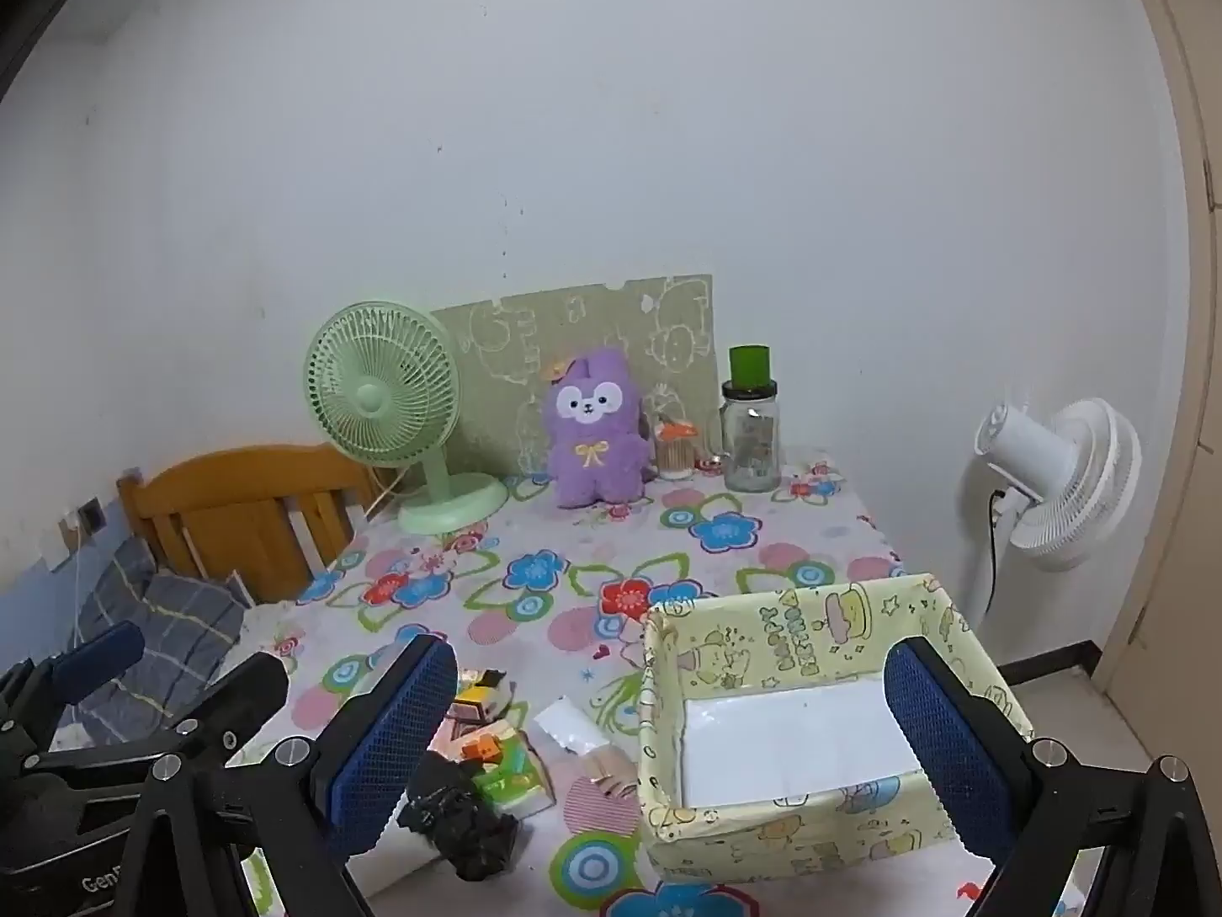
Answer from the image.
Which is nearer in depth, the purple plush toy at (591, 412) or the yellow printed box at (764, 643)?
[1] the yellow printed box
[2] the purple plush toy
=> 1
Which is nearer in depth, the green lid at (750, 362) or the green desk fan at (380, 373)?
[1] the green desk fan
[2] the green lid
=> 1
Distance of the green desk fan at (380, 373) relative to the green lid at (750, 362)?
[1] 18 cm
[2] 28 cm
[3] 45 cm
[4] 11 cm
=> 3
How wide is the purple plush toy at (591, 412), so I know how far to open the claw?
[1] 12 cm
[2] 7 cm
=> 1
